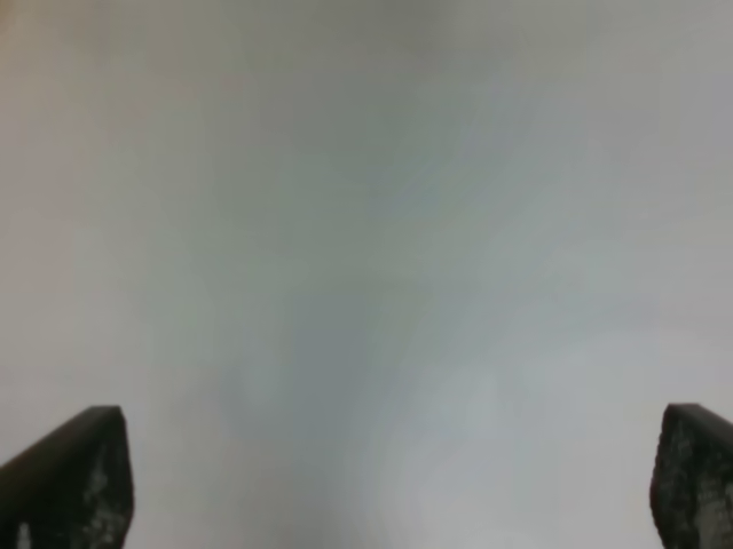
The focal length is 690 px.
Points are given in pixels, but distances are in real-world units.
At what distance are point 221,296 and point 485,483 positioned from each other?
128 millimetres

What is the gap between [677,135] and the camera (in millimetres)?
232

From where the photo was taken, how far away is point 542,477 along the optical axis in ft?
0.902

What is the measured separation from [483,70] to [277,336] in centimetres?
12.1

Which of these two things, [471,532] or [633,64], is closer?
[633,64]

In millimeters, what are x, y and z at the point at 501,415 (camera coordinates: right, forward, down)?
(53, 268, 53)

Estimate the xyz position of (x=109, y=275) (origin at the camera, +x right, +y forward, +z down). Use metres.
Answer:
(-0.095, 0.258, -0.001)

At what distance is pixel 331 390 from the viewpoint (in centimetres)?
26.8

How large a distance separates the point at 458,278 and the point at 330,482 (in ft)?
0.327

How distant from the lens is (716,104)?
0.748 ft

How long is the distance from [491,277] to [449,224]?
0.025 metres

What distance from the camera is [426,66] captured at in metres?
0.230

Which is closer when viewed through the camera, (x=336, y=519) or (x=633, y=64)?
(x=633, y=64)

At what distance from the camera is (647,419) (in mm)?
265

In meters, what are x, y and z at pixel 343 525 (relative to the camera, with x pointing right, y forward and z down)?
(-0.009, 0.286, 0.102)

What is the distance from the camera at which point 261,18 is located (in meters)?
0.228

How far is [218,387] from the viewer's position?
10.62 inches

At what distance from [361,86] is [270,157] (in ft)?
0.130

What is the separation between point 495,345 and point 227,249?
0.347 ft

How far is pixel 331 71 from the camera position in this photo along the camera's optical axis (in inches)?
9.14
